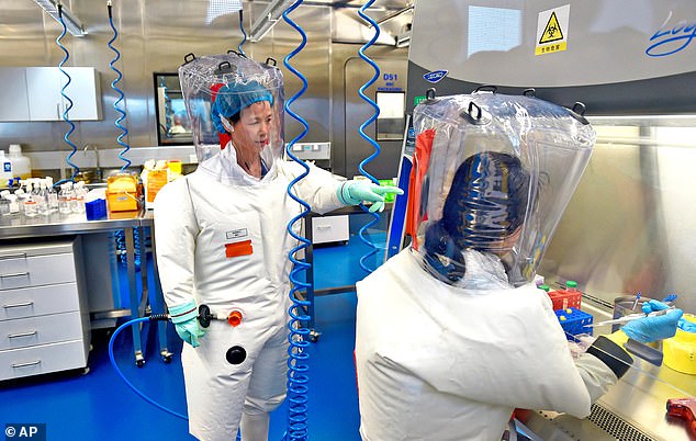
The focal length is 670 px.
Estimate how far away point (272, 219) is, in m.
1.913
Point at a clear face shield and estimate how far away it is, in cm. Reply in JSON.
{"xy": [493, 180], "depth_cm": 123.6}
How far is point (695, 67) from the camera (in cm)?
124.6
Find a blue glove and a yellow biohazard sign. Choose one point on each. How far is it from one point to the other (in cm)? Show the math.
Blue glove: at (365, 193), depth ≈ 177.4 cm
Yellow biohazard sign: at (552, 30), depth ≈ 154.3 cm
Gap in the image plane ≈ 56.6 cm
Depth gap = 177.4 - 154.3 = 23.1 cm
Total distance = √(gap in the image plane² + depth gap²) = √(56.6² + 23.1²) = 61.1 cm
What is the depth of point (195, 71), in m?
1.962
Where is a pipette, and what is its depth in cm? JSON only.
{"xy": [631, 317], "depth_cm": 152.6}
